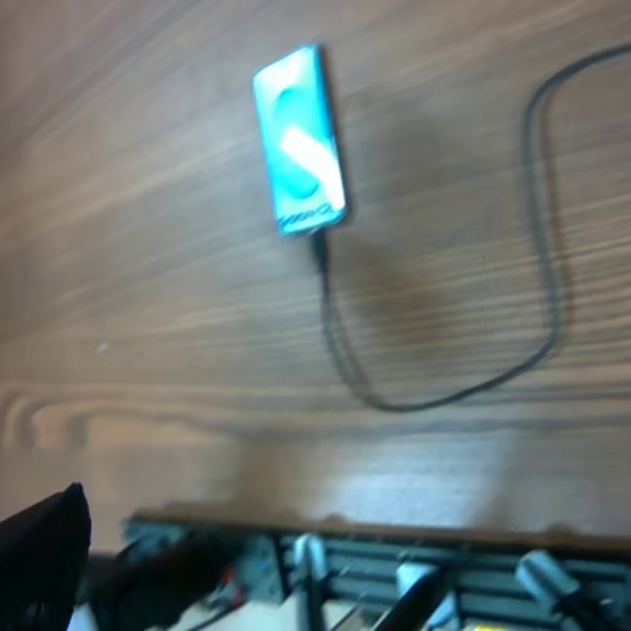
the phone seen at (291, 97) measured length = 5.8 inches
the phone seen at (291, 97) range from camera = 18.6 inches
